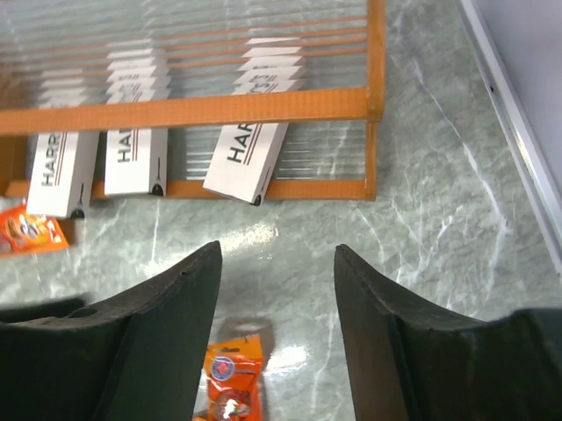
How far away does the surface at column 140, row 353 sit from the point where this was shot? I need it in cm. ~7.2 centimeters
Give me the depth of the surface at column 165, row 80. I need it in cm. ~40.7 centimeters
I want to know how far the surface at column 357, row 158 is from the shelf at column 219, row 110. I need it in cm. ~18.4 centimeters
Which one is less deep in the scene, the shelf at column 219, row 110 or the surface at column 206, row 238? the shelf at column 219, row 110
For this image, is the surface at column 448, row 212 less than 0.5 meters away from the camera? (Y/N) Y
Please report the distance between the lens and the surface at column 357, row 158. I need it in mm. ~382 millimeters
